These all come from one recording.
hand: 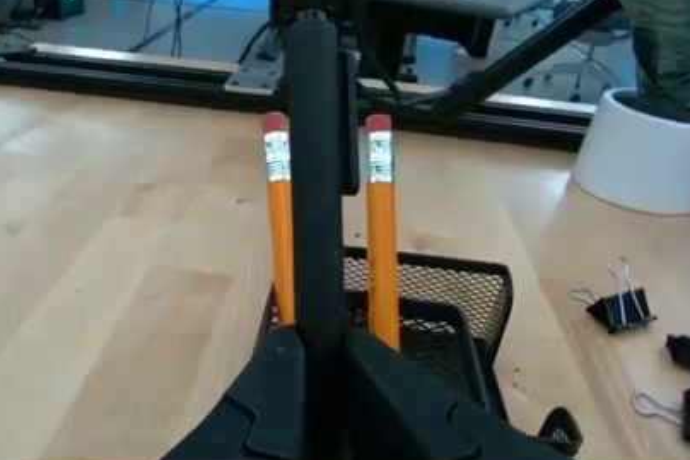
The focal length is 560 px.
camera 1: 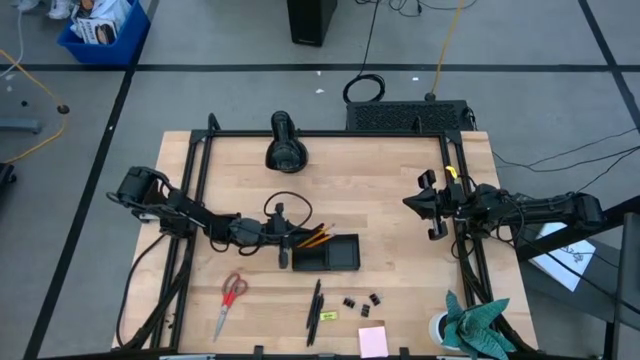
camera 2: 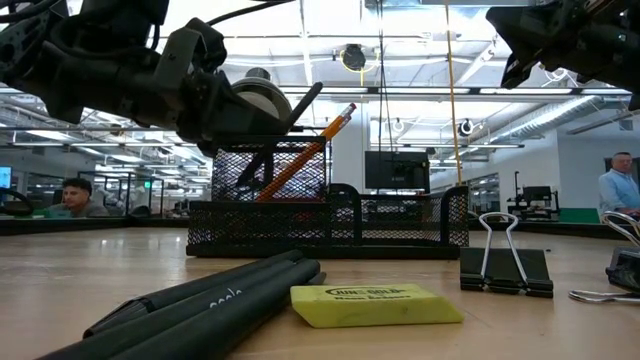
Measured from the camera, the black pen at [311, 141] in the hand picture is 9.6 centimetres away.
